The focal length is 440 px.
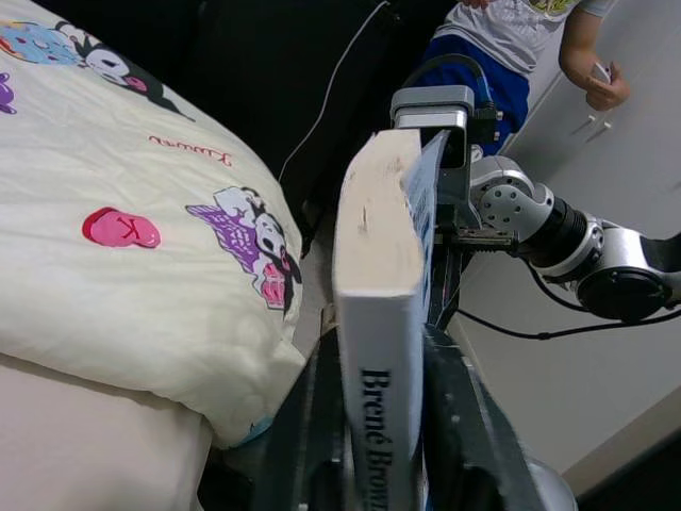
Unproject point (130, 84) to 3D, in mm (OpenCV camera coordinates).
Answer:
(-355, -286, 726)

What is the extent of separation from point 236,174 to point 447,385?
649 mm

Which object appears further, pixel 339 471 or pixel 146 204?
pixel 146 204

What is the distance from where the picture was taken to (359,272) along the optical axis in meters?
0.064

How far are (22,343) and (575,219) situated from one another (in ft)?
1.453

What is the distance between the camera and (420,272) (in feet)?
0.211

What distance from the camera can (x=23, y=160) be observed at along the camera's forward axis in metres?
0.441

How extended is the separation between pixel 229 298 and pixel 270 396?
0.386ft

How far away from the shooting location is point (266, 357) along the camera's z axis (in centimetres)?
46.2

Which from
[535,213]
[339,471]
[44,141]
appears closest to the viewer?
[339,471]

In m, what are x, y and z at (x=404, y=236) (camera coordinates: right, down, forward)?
(0.010, -0.003, 0.070)

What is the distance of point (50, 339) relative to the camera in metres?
0.342

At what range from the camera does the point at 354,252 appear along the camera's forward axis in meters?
0.067

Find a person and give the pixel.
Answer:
(532,44)

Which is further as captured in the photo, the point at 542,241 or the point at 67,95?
the point at 67,95

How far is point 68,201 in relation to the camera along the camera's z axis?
1.391ft

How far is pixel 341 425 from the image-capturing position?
69 mm

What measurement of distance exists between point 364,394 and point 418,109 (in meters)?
0.209
